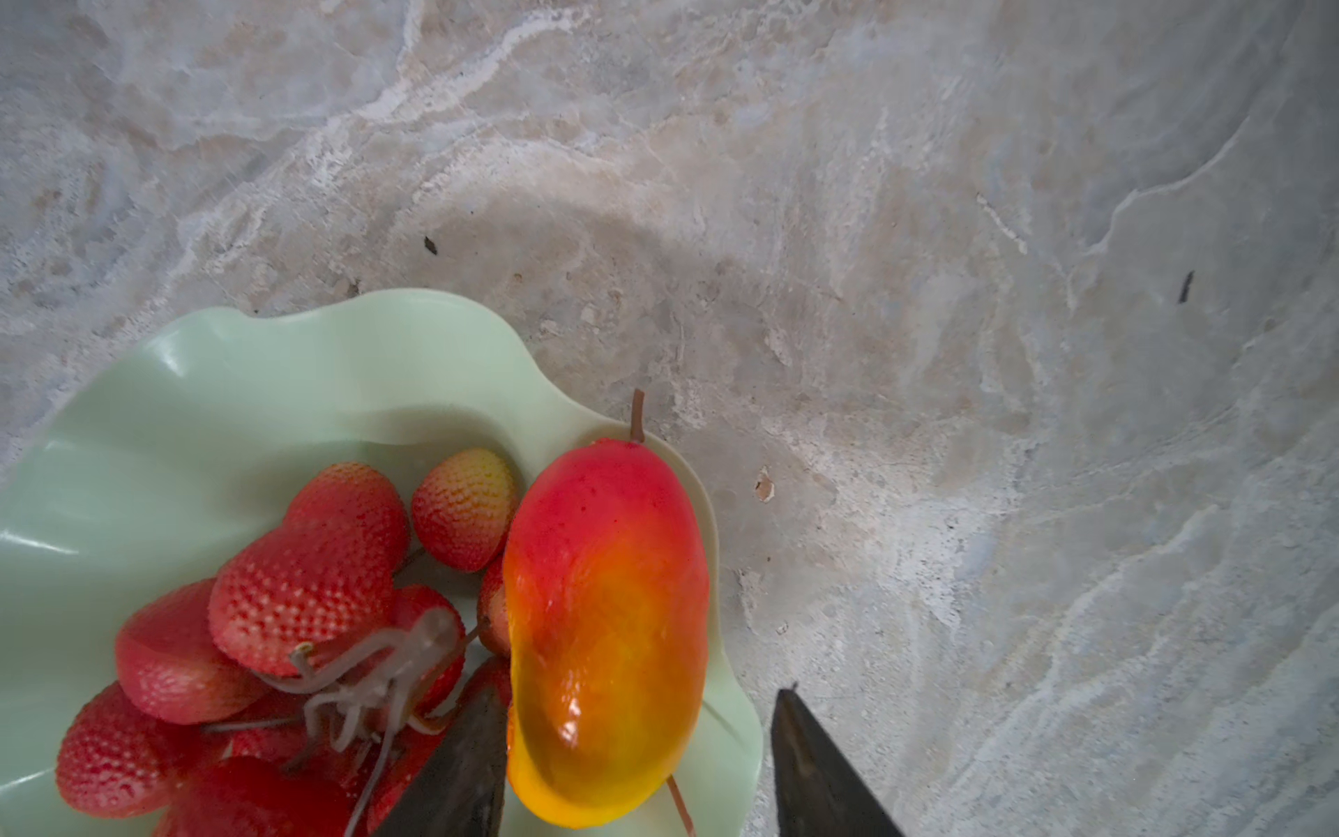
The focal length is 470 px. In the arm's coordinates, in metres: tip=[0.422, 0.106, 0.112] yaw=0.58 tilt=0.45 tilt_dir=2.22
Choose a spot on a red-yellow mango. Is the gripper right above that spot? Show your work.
Red-yellow mango: pixel (609, 616)
Spot straight below the gripper: (641, 701)
Gap right in the image ≈ -0.006 m
Gap up in the image ≈ 0.016 m
Image right, in the arm's axes = (cos(yaw), sin(yaw)) = (cos(0.58), sin(0.58)) = (0.836, 0.548)
Image up, in the arm's axes = (-sin(yaw), cos(yaw)) = (-0.548, 0.836)
Move = gap right * image right + gap up * image up = -0.006 * (0.836, 0.548) + 0.016 * (-0.548, 0.836) = (-0.014, 0.010) m
Target = tip + move = (0.422, 0.106) + (-0.014, 0.010) = (0.408, 0.116) m
Length of the move = sqrt((-0.014)^2 + 0.010^2) = 0.017 m
Lined up (within 0.02 m)? 0.017 < 0.02, so yes
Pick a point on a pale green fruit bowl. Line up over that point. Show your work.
Pale green fruit bowl: pixel (217, 391)
Spot straight below the gripper: (641, 701)
Gap right in the image ≈ -0.122 m
Gap up in the image ≈ 0.066 m
Image right, in the arm's axes = (cos(yaw), sin(yaw)) = (cos(0.58), sin(0.58)) = (0.836, 0.548)
Image up, in the arm's axes = (-sin(yaw), cos(yaw)) = (-0.548, 0.836)
Move = gap right * image right + gap up * image up = -0.122 * (0.836, 0.548) + 0.066 * (-0.548, 0.836) = (-0.138, -0.012) m
Target = tip + move = (0.422, 0.106) + (-0.138, -0.012) = (0.284, 0.094) m
Length of the move = sqrt((-0.138)^2 + (-0.012)^2) = 0.139 m
Lined up before the move (within 0.02 m)? 0.139 >= 0.02, so no
